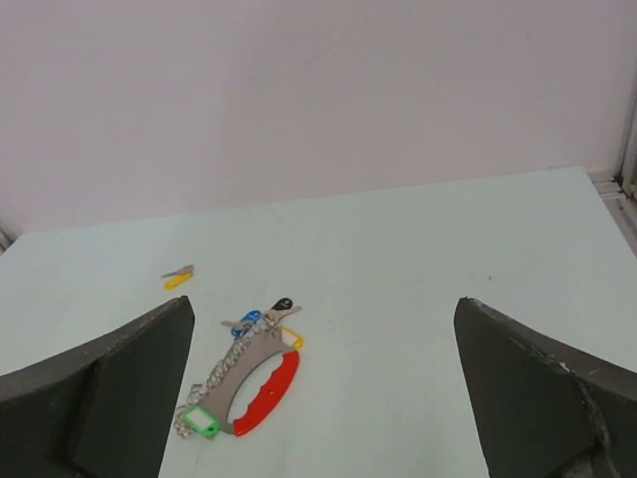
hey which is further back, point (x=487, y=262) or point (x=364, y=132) point (x=364, y=132)
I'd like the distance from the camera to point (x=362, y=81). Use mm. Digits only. 666
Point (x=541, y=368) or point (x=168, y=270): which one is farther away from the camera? point (x=168, y=270)
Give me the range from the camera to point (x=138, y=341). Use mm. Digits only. 108
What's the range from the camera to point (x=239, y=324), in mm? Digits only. 602
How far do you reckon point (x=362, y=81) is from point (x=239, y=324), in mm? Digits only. 386
